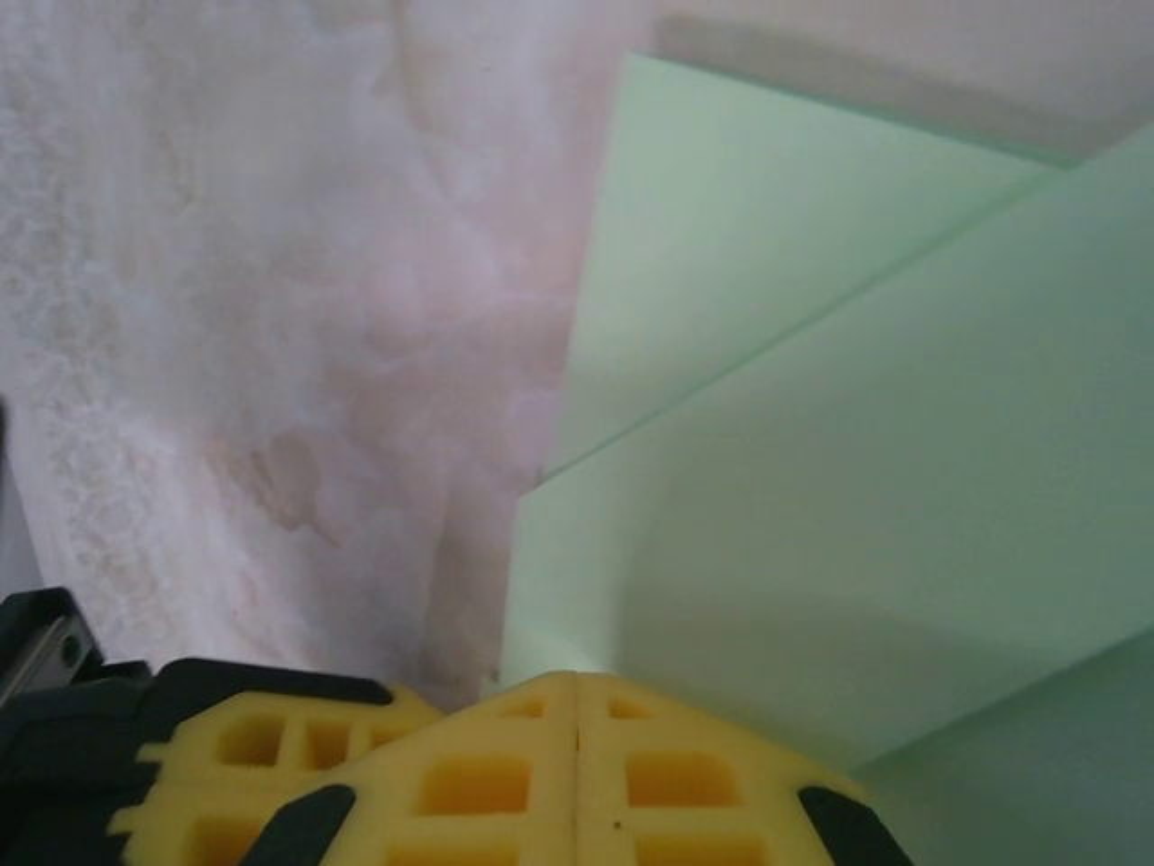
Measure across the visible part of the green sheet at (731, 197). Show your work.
Real size ≈ 3.5 cm
Opposite edges: (647, 57), (806, 322)
Size in the image = √((806 − 647)² + (322 − 57)²) = 309 px
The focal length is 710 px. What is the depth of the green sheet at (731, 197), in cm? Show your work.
Depth = focal length × real size / size in the image = 710 × 3.5 / 309 = 8.0 cm
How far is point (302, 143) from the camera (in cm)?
13.6
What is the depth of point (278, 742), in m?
0.12
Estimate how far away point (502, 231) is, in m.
0.10
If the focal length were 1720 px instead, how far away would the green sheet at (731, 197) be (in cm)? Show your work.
Depth = focal length × real size / size in the image = 1720 × 3.5 / 309 = 19.5 cm
